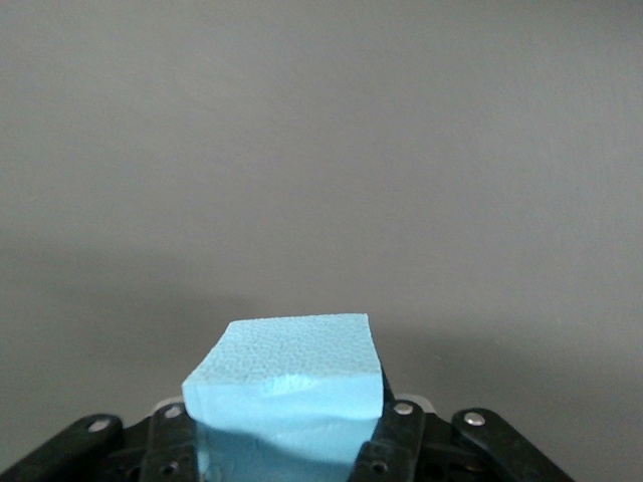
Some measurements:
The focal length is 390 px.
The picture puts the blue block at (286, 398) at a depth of 11.2 centimetres.
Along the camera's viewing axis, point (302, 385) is 11.2 centimetres out.
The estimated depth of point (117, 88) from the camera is 31.1 centimetres.
